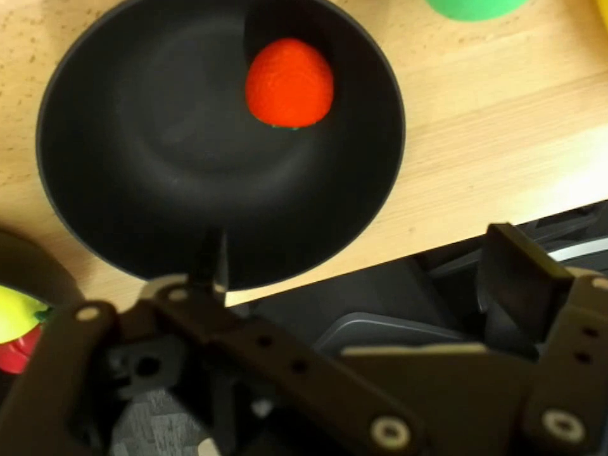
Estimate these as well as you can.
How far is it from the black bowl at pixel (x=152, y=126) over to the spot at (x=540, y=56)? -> Approximately 9.3 in.
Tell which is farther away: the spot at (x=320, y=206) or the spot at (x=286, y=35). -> The spot at (x=320, y=206).
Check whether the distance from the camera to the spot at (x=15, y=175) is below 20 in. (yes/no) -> Yes.
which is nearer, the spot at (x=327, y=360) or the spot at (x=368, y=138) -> The spot at (x=327, y=360).
